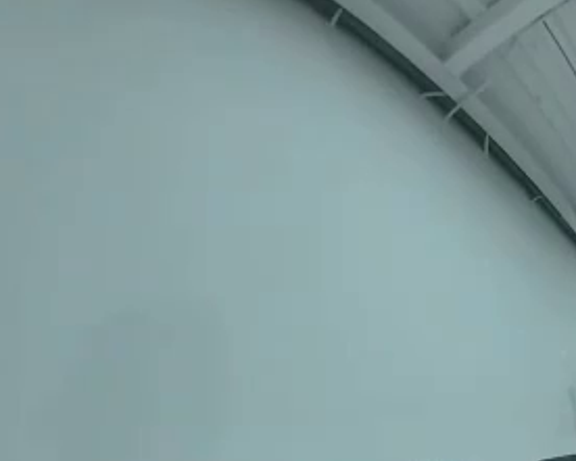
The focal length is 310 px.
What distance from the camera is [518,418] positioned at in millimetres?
701

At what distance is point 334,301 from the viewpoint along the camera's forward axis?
2.184 feet

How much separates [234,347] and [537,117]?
2009mm

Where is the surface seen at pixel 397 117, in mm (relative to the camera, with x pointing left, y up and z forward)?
(-407, 474, 1259)

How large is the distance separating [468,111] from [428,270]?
3.513 ft

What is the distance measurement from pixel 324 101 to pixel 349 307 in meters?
0.691

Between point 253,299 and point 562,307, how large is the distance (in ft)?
5.805

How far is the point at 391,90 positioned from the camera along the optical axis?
1.368 m

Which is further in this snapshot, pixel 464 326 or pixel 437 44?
pixel 437 44

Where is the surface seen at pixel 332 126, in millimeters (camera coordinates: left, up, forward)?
(-121, 319, 998)

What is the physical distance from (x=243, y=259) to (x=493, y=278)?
96.0 centimetres

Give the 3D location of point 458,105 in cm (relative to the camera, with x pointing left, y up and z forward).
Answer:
(-78.6, 68.3, 146.0)

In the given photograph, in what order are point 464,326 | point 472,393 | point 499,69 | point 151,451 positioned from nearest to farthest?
point 151,451 → point 472,393 → point 464,326 → point 499,69

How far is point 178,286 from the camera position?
1.807 ft

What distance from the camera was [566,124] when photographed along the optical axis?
1.465 meters

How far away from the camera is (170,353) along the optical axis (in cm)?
48.6

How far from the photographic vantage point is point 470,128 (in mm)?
1651

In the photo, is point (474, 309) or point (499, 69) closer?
point (474, 309)

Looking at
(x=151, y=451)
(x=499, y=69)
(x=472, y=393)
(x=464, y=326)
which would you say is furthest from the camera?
(x=499, y=69)

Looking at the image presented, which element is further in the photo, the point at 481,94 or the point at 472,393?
the point at 481,94

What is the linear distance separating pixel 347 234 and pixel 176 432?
1.828 ft

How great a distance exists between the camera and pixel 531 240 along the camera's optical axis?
4.825 feet

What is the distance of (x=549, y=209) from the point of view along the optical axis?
1913 mm
